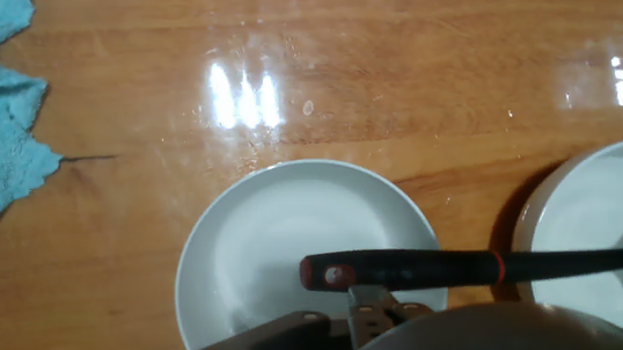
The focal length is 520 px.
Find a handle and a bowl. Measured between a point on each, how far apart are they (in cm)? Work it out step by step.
Handle: pixel (400, 269), depth ≈ 31.1 cm
Bowl: pixel (312, 205), depth ≈ 41.6 cm
Difference in the image plane ≈ 5.6 cm
Depth difference = 41.6 − 31.1 = 10.5 cm
Straight-line distance = √(difference in the image plane² + depth difference²) = √(5.6² + 10.5²) = 11.9 cm
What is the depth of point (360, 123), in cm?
43.7
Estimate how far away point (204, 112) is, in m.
0.432
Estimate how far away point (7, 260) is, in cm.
42.7
